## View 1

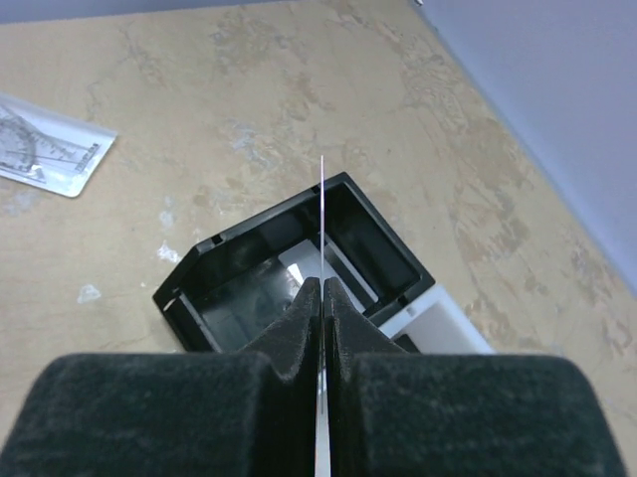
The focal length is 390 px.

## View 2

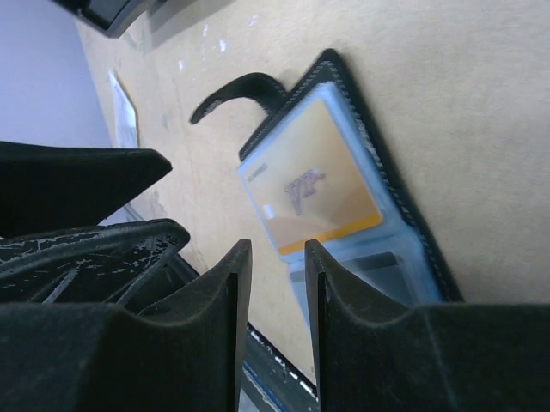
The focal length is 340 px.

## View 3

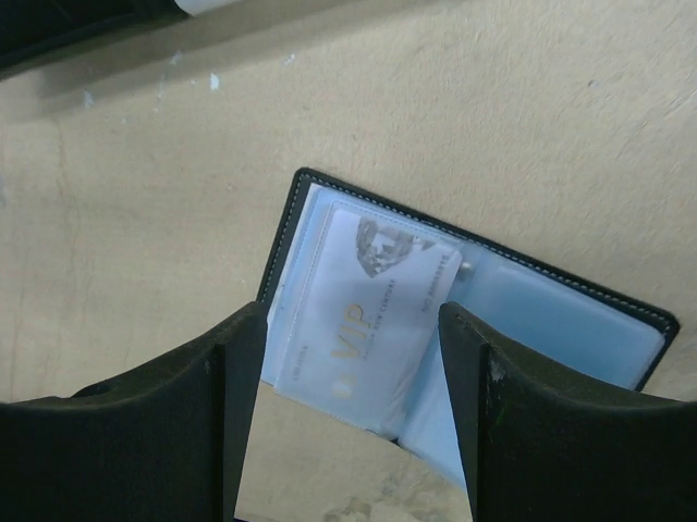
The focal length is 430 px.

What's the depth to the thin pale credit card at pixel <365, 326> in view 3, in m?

0.187 meters

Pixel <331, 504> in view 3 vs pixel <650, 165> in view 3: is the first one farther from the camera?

yep

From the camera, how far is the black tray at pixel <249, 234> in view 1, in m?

0.292 meters

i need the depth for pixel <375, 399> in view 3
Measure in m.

0.193 meters

